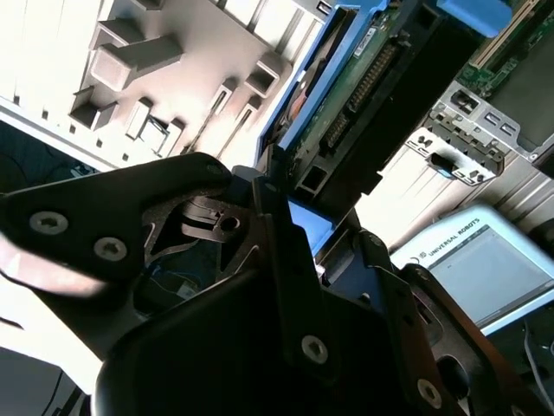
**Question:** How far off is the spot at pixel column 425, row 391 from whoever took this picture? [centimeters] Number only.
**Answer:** 7.4

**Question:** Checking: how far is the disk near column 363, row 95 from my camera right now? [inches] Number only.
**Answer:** 4.5

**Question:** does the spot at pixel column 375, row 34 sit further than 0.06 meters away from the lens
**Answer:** Yes

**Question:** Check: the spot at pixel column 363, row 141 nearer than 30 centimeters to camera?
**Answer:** Yes

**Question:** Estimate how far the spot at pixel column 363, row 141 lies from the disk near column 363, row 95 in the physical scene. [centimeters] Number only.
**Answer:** 1.5

